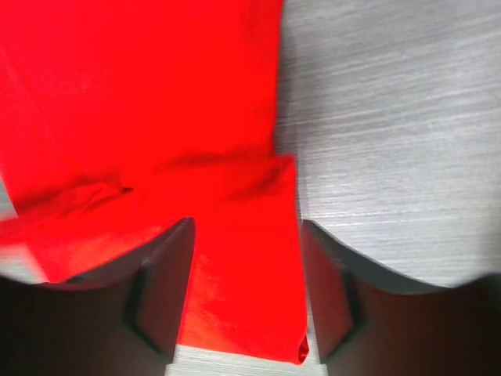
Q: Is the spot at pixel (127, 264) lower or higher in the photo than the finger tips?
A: lower
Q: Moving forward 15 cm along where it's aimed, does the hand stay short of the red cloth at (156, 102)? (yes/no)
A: no
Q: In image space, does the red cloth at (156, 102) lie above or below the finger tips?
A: above
